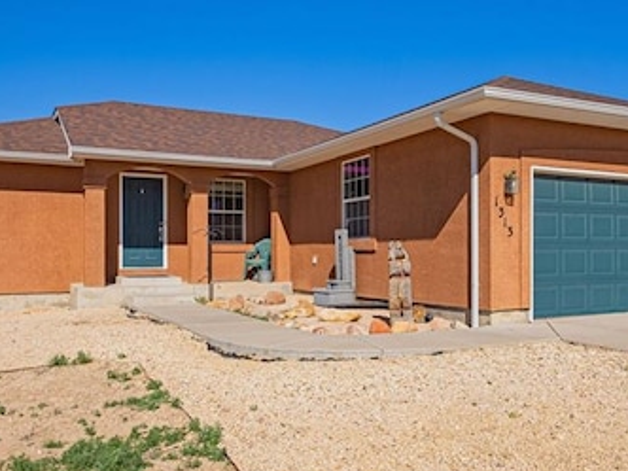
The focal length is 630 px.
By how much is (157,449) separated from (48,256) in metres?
10.6

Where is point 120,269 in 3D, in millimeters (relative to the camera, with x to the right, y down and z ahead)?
(-4321, 773, 14169)

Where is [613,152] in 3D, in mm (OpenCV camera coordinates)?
(4824, -1331, 10116)

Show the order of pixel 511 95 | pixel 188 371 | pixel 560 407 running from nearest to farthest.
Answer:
1. pixel 560 407
2. pixel 188 371
3. pixel 511 95

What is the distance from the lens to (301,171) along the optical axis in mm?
14879

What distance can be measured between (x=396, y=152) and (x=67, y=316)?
671 centimetres

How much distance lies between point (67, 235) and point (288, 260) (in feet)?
16.4

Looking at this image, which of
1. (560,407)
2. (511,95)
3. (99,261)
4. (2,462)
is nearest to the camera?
(2,462)

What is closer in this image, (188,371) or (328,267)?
(188,371)

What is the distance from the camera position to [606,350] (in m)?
7.11

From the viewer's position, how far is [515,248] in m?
9.24

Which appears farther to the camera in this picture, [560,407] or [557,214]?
[557,214]

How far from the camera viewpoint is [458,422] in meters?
4.69

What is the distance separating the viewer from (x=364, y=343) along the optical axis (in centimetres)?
738

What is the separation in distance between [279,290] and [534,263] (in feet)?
22.9

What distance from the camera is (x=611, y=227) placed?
10.2 meters

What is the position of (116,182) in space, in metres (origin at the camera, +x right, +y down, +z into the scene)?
(-4.37, -1.16, 14.15)

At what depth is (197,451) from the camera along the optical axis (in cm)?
424

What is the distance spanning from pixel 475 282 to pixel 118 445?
612 centimetres

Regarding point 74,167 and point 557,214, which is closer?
point 557,214

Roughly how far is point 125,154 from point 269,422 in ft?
30.9

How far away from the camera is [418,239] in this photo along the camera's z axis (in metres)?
10.6

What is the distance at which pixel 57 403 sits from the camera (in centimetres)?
563
